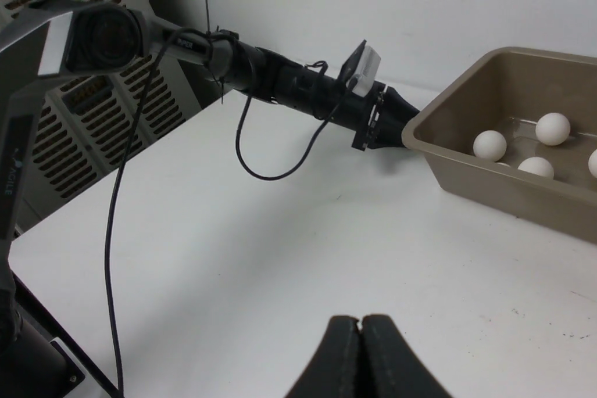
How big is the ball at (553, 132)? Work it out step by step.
Physical size ≈ 3.9 cm
Edge pixels: (553, 113), (553, 145)
Apparent size = 145 - 113 = 32 px
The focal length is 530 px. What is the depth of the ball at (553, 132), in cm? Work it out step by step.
Depth = focal length × physical size / apparent size = 530 × 3.9 / 32 = 64.6 cm
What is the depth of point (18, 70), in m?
0.447
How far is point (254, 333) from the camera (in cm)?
57.2
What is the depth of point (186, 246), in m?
0.703
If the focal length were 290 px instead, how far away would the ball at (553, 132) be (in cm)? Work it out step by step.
Depth = focal length × physical size / apparent size = 290 × 3.9 / 32 = 35.3 cm
